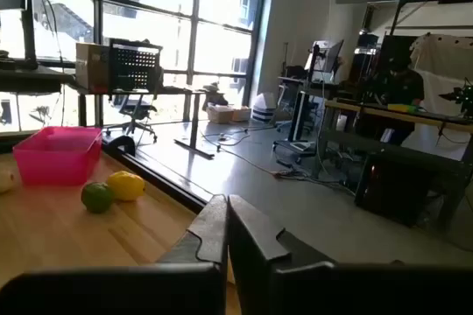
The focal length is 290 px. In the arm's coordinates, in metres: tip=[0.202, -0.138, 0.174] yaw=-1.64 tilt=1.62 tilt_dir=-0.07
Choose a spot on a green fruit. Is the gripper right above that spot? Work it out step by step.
Green fruit: pixel (98, 197)
Where the gripper would land: below the picture
Offset right in the picture ≈ -0.153 m
Offset up in the picture ≈ 0.298 m
Picture right, in the arm's axes = (cos(yaw), sin(yaw)) = (cos(-1.64), sin(-1.64)) = (-0.069, -0.998)
Picture up, in the arm's axes = (-sin(yaw), cos(yaw)) = (0.998, -0.069)
Move = offset right × picture right + offset up × picture up = -0.153 × (-0.069, -0.998) + 0.298 × (0.998, -0.069) = (0.308, 0.132) m
Goal = tip + move = (0.202, -0.138) + (0.308, 0.132) = (0.510, -0.006) m
Length of the move = √(0.308² + 0.132²) = 0.335 m
Lined up (within 0.02 m)? 0.335 ≥ 0.02, so no
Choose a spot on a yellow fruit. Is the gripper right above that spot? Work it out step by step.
Yellow fruit: pixel (125, 183)
Where the gripper would land: below the picture
Offset right in the picture ≈ -0.123 m
Offset up in the picture ≈ 0.338 m
Picture right, in the arm's axes = (cos(yaw), sin(yaw)) = (cos(-1.64), sin(-1.64)) = (-0.069, -0.998)
Picture up, in the arm's axes = (-sin(yaw), cos(yaw)) = (0.998, -0.069)
Move = offset right × picture right + offset up × picture up = -0.123 × (-0.069, -0.998) + 0.338 × (0.998, -0.069) = (0.346, 0.099) m
Goal = tip + move = (0.202, -0.138) + (0.346, 0.099) = (0.548, -0.039) m
Length of the move = √(0.346² + 0.099²) = 0.360 m
Lined up (within 0.02 m)? 0.360 ≥ 0.02, so no
